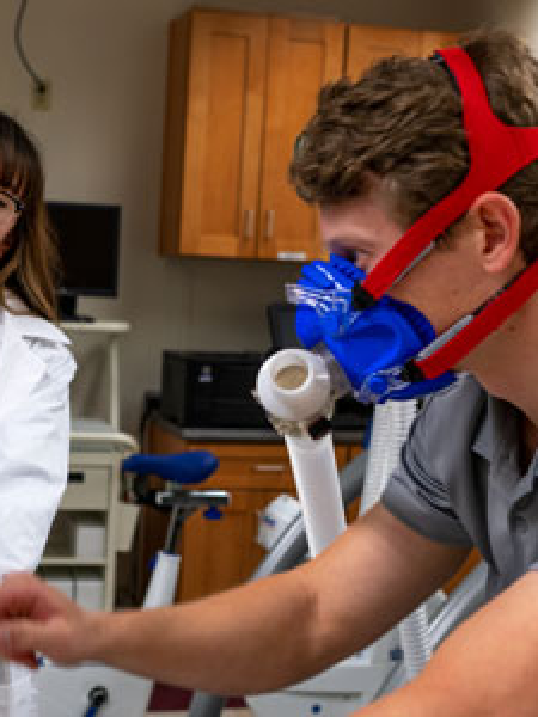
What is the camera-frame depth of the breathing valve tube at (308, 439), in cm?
116.9
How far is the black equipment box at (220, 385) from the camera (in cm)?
411.7
